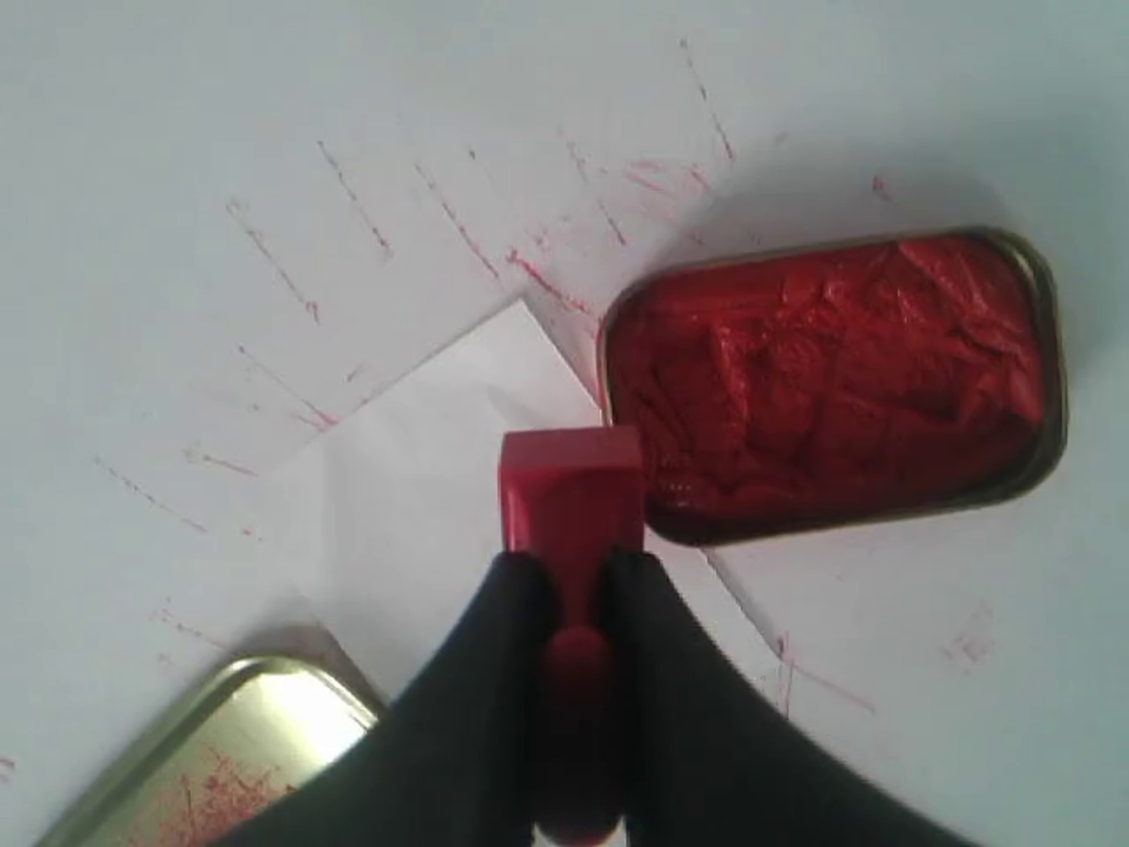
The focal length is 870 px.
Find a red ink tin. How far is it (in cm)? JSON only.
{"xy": [838, 378], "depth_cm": 26.3}
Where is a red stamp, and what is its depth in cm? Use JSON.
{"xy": [568, 512], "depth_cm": 11.1}
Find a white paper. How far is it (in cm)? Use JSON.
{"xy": [426, 512], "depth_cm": 26.6}
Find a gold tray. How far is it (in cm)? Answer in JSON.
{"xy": [214, 768], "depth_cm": 26.7}
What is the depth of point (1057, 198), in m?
0.27
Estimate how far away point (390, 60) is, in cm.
25.7
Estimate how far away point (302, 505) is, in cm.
26.4
